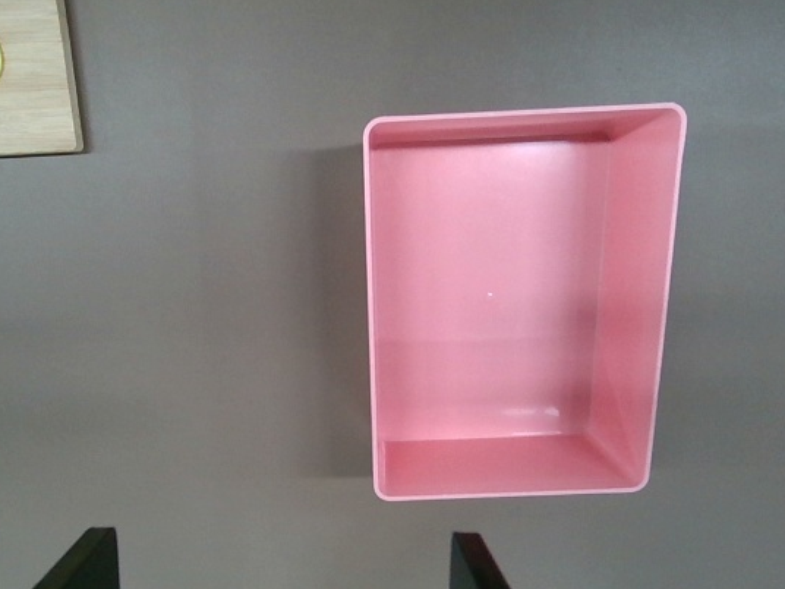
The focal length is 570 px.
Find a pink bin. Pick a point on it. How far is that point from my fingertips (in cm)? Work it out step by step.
Where the fingertips would meet: pixel (290, 542), depth: about 16.4 cm
Pink bin: pixel (520, 227), depth: about 53.7 cm
Forward = object depth - fingertip depth = 53.7 - 16.4 = 37.3 cm
Right of the fingertips: about 19.4 cm
Down from the fingertips: about -16.3 cm
Total distance = sqrt(forward^2 + right^2 + down^2) = sqrt(37.3^2 + 19.4^2 + (-16.3)^2) = 45.1 cm
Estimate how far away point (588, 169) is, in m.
0.52
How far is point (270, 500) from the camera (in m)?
0.61
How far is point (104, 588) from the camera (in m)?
0.14
